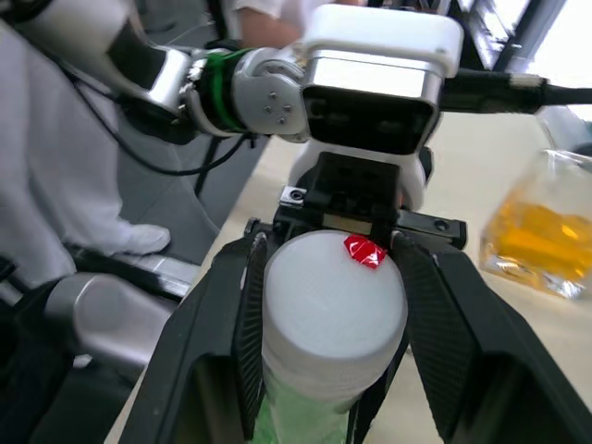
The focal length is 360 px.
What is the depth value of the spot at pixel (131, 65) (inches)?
Roughly 10.3in.
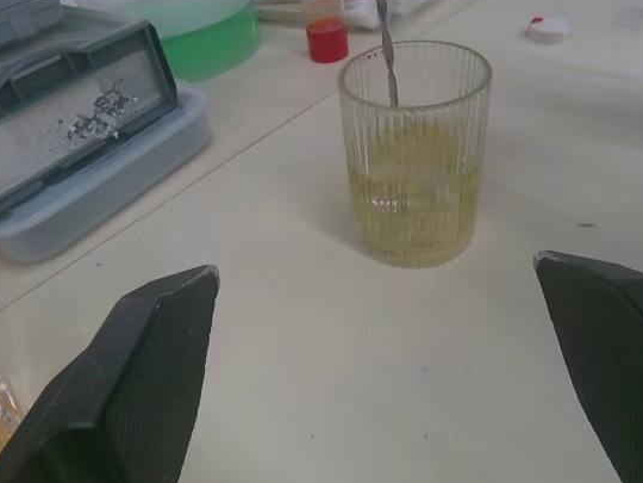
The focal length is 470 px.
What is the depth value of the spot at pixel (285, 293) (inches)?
Roughly 9.9in.
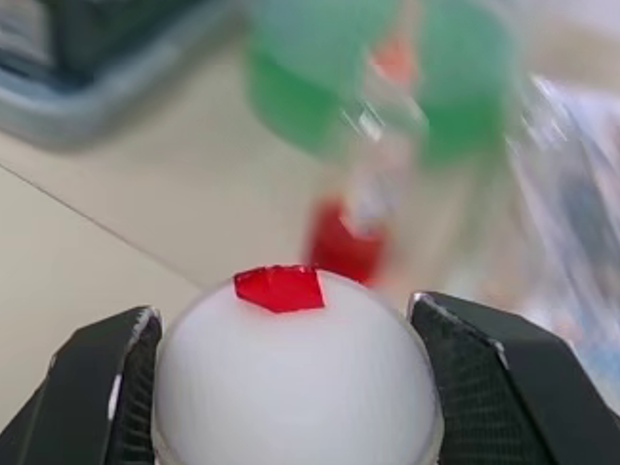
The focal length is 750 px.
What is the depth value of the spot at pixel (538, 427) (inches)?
Roughly 2.7in.
